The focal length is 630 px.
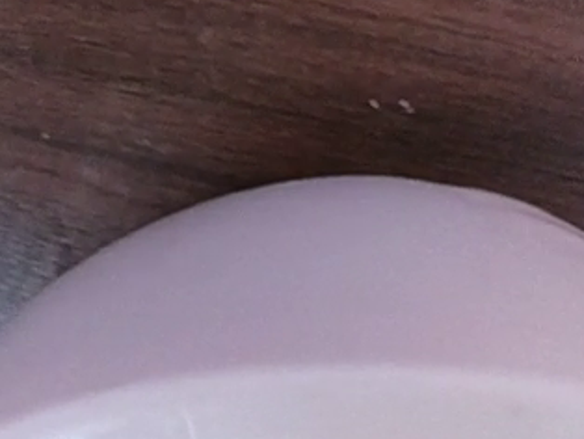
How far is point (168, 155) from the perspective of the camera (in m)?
0.096

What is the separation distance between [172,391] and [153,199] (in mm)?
54

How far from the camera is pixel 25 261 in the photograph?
10.0cm

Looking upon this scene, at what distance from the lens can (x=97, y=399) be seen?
0.048m

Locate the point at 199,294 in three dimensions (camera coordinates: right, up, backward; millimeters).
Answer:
(-8, -7, -57)

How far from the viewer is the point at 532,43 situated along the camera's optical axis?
9.0 centimetres

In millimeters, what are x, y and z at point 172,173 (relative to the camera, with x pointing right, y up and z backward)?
(-19, 7, -96)

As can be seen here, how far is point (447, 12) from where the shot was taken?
9.1cm

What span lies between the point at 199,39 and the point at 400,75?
3.1 cm

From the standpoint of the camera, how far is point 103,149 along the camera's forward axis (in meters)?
0.097

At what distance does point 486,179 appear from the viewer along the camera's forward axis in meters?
0.092

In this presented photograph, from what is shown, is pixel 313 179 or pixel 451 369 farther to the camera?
pixel 313 179

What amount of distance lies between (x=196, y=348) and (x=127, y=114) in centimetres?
5.7

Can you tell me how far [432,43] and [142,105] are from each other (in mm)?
46

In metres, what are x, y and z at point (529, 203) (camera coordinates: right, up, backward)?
(0.036, 0.002, -0.092)

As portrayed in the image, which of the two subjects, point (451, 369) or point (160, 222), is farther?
point (160, 222)

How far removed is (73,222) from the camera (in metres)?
0.098

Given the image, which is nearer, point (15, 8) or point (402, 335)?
point (402, 335)

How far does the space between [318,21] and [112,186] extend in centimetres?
4.1

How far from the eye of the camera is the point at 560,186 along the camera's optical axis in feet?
0.300
